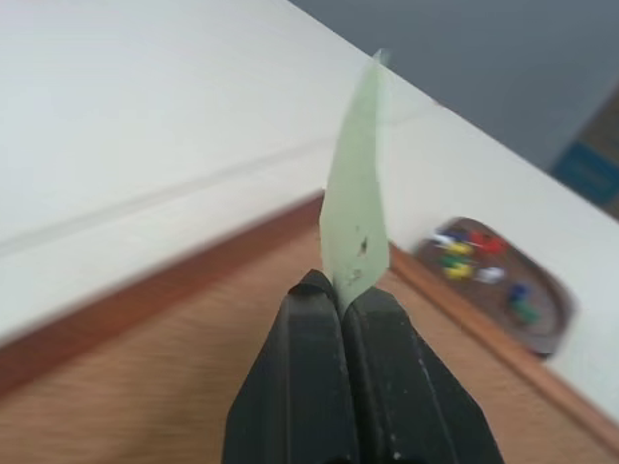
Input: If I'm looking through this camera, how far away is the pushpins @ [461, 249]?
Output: 0.298 m
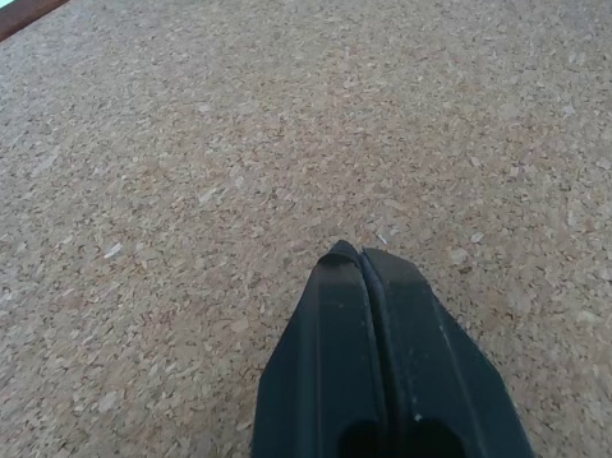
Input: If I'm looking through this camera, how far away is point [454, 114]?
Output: 0.138 m
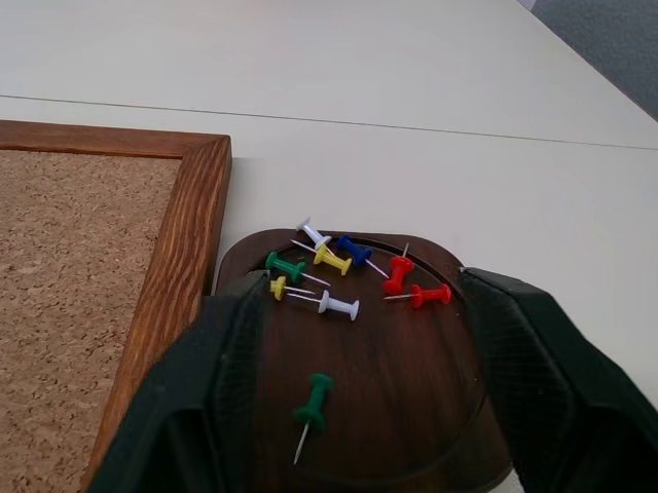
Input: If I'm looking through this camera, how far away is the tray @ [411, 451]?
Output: 0.113 m
